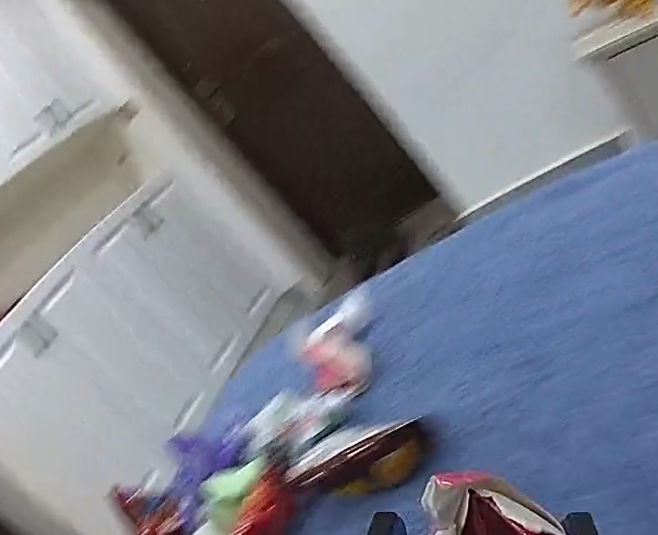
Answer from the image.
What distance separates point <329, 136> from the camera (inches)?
around 98.5 in
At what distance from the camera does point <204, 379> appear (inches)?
around 86.8 in
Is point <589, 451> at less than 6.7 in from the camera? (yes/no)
no
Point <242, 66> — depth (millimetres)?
around 2466 mm
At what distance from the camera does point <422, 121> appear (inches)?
around 66.4 in
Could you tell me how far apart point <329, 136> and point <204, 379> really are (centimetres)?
around 115.5 cm
